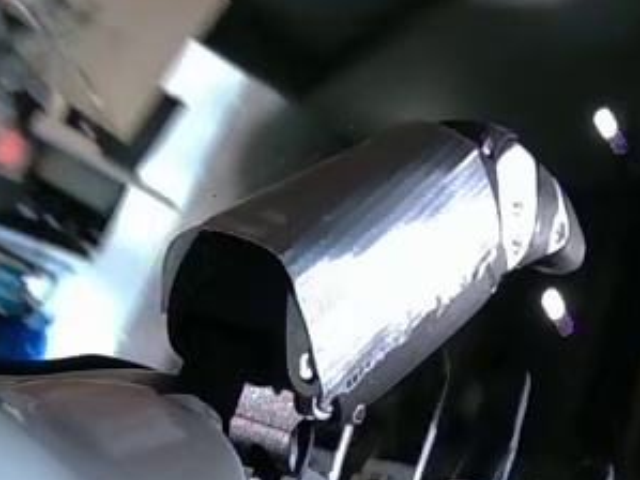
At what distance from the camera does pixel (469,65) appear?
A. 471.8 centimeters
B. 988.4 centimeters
A
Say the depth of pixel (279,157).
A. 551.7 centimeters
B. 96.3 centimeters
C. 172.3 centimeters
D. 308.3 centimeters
A
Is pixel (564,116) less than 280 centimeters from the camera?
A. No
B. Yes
A
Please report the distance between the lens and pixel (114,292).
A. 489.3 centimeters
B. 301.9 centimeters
A
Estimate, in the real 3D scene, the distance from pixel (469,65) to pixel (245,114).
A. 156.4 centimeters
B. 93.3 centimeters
A
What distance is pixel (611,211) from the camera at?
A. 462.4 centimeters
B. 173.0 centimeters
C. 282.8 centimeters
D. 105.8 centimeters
A
